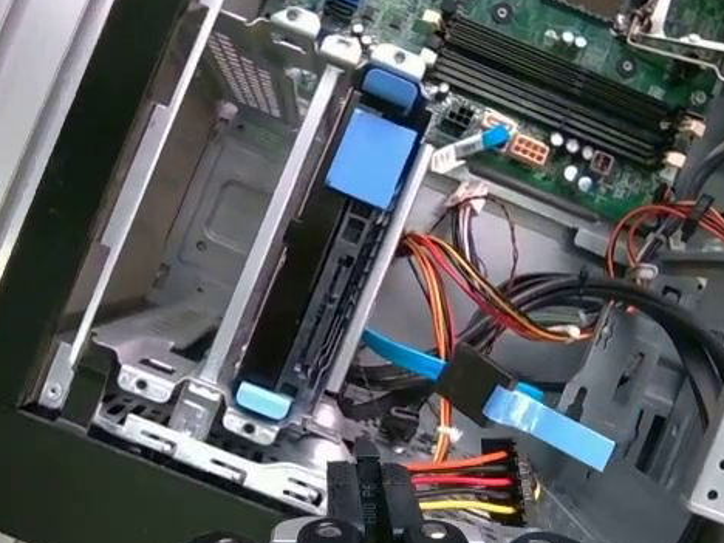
Comparing the spot at pixel x=44, y=20 and the spot at pixel x=112, y=155, the smaller distance from the camera belongs to the spot at pixel x=112, y=155.
The estimated depth of the spot at pixel x=454, y=5 from the camera is 31.5 centimetres.
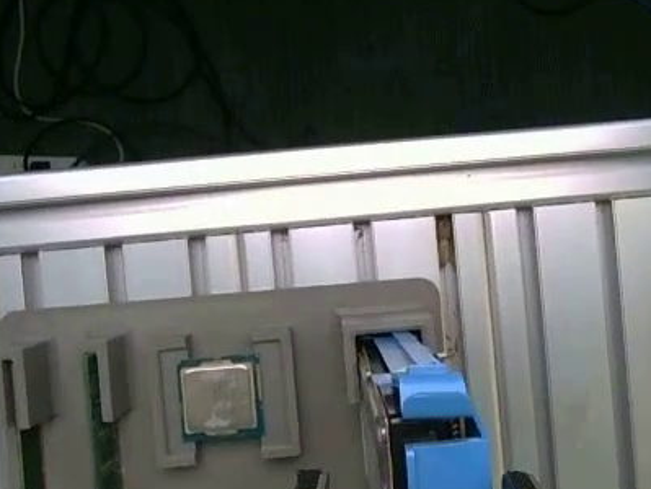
Comparing the spot at pixel x=175, y=377 and the spot at pixel x=376, y=83, the smaller distance from the camera belongs to the spot at pixel x=175, y=377.
The estimated depth of the spot at pixel x=586, y=351 from the camera is 30.8 centimetres.
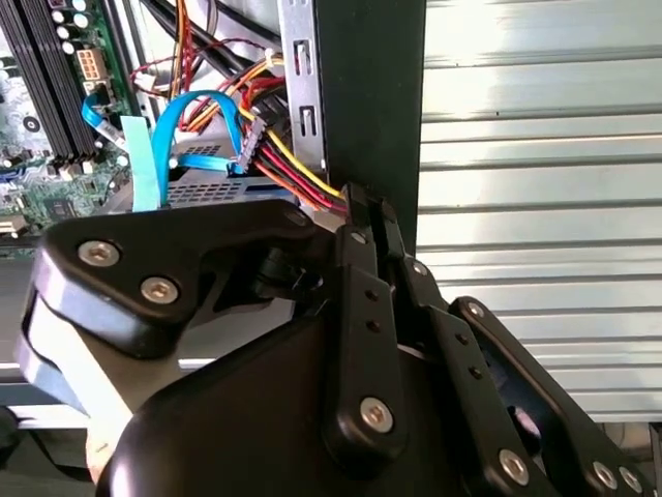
Comparing the spot at pixel x=181, y=386 and the spot at pixel x=531, y=315, the smaller distance from the camera belongs to the spot at pixel x=181, y=386.
The estimated depth of the spot at pixel x=540, y=301 from the camera is 40.9 centimetres.
